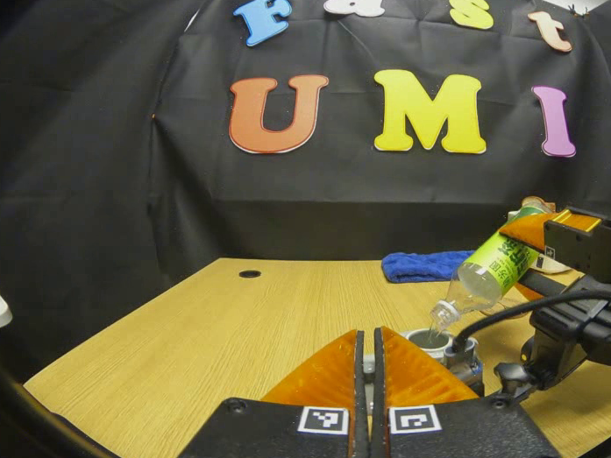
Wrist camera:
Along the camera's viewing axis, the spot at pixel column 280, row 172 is 74.4 cm out.
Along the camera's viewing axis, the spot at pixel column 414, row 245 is 70.9 cm out.
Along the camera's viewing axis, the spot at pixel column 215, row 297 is 48.7 cm out.
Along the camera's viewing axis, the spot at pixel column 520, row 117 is 60.5 cm out.
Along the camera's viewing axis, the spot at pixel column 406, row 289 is 50.8 cm out.
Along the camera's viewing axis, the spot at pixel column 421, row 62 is 66.1 cm out.
